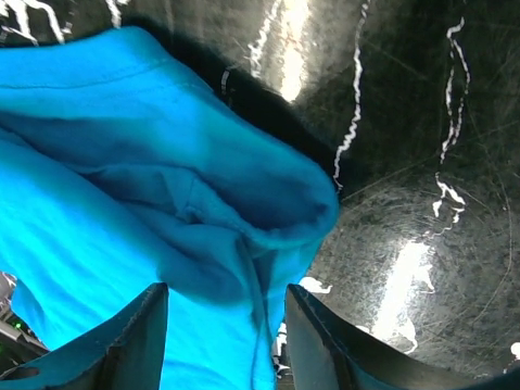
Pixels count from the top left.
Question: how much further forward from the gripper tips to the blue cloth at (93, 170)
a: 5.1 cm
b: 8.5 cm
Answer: a: 5.1 cm

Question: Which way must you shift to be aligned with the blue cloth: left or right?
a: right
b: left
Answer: b: left

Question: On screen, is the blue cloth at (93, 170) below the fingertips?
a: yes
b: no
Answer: b: no

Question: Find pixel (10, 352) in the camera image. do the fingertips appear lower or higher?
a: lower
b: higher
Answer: b: higher

